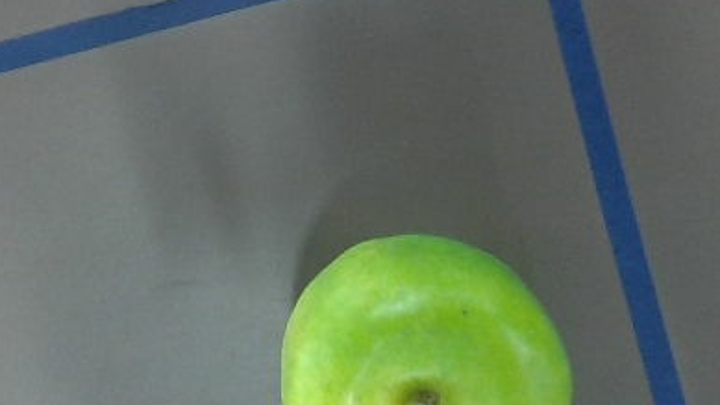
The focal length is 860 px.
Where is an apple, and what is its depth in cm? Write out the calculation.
Location: (428, 383)
Endpoints: (282, 389), (571, 389)
Span in the image = 571 − 282 = 289 px
Real span ≈ 7.6 cm
Depth = focal length × real span / span in the image = 860 × 7.6 / 289 = 22.6 cm
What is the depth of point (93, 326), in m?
0.281
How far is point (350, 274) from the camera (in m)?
0.226
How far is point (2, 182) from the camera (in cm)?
28.0
